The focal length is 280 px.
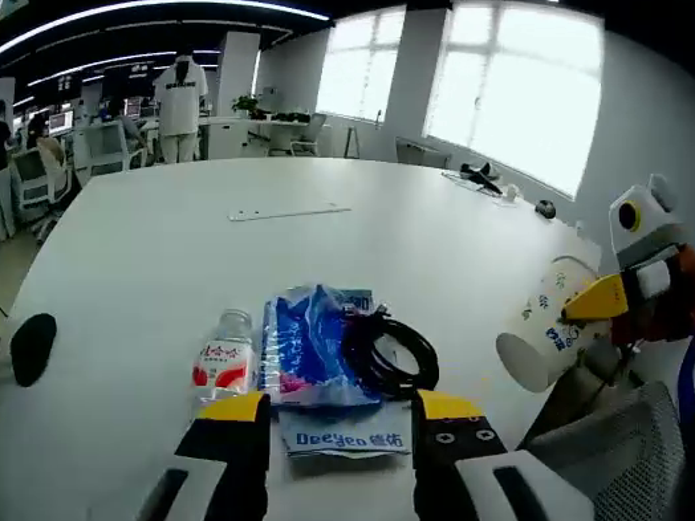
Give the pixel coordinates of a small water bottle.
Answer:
(224, 357)

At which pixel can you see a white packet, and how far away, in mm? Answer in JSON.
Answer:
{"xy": [348, 435], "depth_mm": 195}

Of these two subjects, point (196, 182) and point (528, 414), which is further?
point (196, 182)

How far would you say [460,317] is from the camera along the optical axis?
15.07 inches

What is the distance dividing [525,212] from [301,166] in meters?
1.149

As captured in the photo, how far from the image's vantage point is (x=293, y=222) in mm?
557

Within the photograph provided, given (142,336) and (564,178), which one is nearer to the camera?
(142,336)

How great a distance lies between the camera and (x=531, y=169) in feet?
6.607

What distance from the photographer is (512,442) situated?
0.683 ft

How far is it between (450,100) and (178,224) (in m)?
2.973

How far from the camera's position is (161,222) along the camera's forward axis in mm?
470

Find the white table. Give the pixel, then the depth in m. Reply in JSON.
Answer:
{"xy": [161, 255], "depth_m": 0.376}

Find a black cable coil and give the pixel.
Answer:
(397, 349)

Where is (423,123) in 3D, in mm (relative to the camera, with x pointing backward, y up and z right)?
(-2800, 1538, 857)

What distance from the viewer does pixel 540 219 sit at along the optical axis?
3.992 ft

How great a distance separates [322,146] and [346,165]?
2.644 metres

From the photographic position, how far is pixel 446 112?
2.573 m

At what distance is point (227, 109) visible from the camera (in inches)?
189.78

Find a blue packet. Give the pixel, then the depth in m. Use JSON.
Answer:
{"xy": [309, 344], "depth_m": 0.250}

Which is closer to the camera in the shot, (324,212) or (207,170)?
(324,212)

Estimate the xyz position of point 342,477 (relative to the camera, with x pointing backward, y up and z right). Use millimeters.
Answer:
(-172, -171, -3)

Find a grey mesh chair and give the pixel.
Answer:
(612, 467)

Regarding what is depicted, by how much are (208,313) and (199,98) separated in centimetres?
273.8
